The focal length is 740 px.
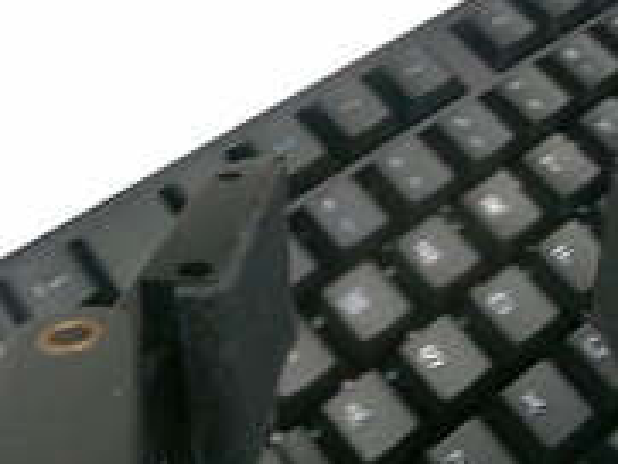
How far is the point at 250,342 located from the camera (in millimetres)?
91

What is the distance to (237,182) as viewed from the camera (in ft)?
0.347

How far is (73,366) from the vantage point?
2.96 inches

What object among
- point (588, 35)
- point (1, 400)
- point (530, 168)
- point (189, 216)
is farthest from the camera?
point (588, 35)

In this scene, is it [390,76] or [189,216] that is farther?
[390,76]

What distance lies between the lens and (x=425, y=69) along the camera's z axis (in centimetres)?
18.0

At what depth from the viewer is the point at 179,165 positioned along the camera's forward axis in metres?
0.172

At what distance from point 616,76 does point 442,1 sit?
62 millimetres

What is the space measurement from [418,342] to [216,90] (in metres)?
0.095

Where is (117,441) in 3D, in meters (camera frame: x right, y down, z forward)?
(-0.016, 0.018, 0.065)

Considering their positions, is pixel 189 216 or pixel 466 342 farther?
pixel 466 342

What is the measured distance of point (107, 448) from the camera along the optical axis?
0.210 ft

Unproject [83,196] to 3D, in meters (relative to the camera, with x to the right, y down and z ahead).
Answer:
(-0.053, -0.008, 0.186)

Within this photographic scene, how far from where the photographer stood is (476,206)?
160 mm

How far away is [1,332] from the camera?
15.3cm

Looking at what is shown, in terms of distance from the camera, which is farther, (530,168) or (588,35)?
(588,35)

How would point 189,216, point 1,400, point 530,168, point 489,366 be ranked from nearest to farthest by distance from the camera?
point 1,400 → point 189,216 → point 489,366 → point 530,168

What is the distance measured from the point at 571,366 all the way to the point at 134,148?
0.118m

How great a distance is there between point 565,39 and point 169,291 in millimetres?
144

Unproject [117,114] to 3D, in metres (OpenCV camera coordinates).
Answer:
(-0.048, -0.030, 0.199)

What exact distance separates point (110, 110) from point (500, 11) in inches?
4.07

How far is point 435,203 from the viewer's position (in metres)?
0.164
